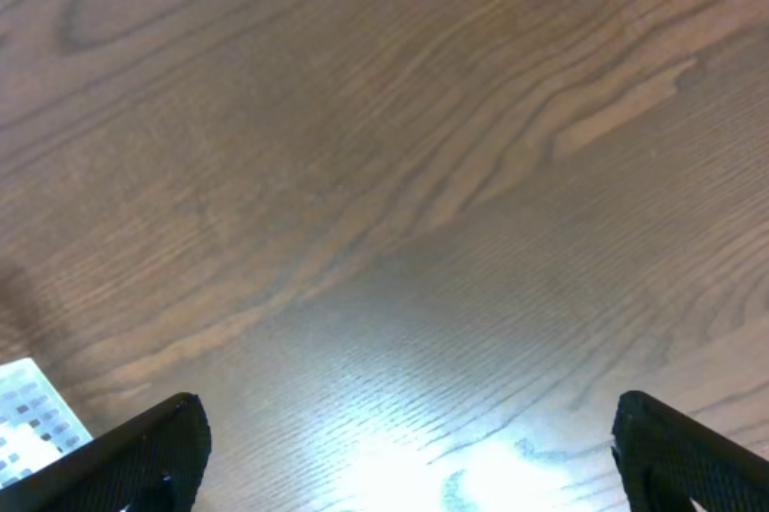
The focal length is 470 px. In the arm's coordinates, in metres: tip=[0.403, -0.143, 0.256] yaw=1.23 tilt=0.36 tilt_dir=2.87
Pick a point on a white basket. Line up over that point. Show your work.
White basket: pixel (12, 425)
Spot straight below the gripper: (412, 280)
Offset right in the picture ≈ -0.282 m
Offset up in the picture ≈ -0.102 m
Picture right, in the arm's axes = (cos(yaw), sin(yaw)) = (cos(1.23), sin(1.23)) = (0.334, 0.942)
Picture up, in the arm's axes = (-sin(yaw), cos(yaw)) = (-0.942, 0.334)
Move = offset right × picture right + offset up × picture up = -0.282 × (0.334, 0.942) + (-0.102) × (-0.942, 0.334) = (0.002, -0.300) m
New position = tip + move = (0.403, -0.143) + (0.002, -0.300) = (0.405, -0.443) m
Length of the move = √(0.002² + (-0.300)²) = 0.300 m
Lined up to begin with (within 0.02 m)? 0.300 ≥ 0.02, so no
